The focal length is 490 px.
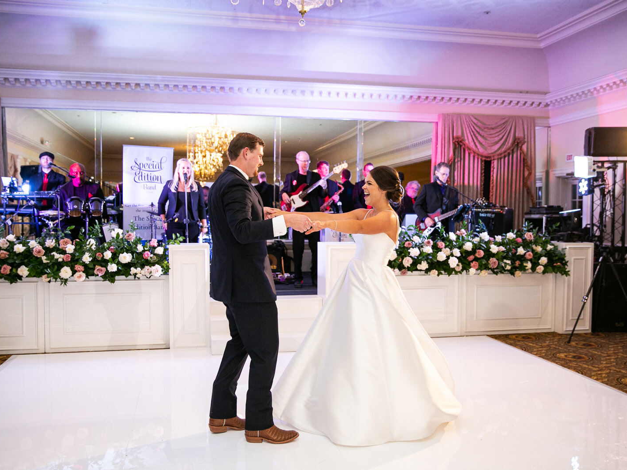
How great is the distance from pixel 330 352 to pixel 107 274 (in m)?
2.84

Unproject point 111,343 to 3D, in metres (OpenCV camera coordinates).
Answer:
(-1.99, 1.07, 4.82)

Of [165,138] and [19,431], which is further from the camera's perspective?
[165,138]

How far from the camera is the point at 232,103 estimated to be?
8221 mm

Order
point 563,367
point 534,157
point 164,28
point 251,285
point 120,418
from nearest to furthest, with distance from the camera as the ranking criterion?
point 251,285 → point 120,418 → point 563,367 → point 164,28 → point 534,157

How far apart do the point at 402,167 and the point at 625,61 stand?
3.82 meters

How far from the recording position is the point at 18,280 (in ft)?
15.2

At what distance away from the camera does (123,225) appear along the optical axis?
8144 mm

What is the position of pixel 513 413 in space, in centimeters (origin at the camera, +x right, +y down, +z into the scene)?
(135, 120, 331)

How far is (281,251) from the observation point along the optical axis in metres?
7.63

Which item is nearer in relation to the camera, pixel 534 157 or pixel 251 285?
pixel 251 285

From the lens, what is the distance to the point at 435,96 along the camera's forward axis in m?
8.84

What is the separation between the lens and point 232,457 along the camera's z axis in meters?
2.66

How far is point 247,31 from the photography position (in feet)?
26.6

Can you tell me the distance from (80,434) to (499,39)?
29.4ft

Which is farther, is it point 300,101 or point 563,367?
point 300,101

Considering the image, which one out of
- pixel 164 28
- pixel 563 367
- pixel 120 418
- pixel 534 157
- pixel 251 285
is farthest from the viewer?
pixel 534 157

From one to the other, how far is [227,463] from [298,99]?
6.84 meters

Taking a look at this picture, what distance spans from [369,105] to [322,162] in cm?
188

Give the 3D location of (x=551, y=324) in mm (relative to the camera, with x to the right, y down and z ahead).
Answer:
(2805, 1054, 5793)

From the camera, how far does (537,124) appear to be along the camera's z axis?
9.48 metres

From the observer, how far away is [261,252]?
2681 mm

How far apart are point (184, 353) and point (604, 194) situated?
17.5ft
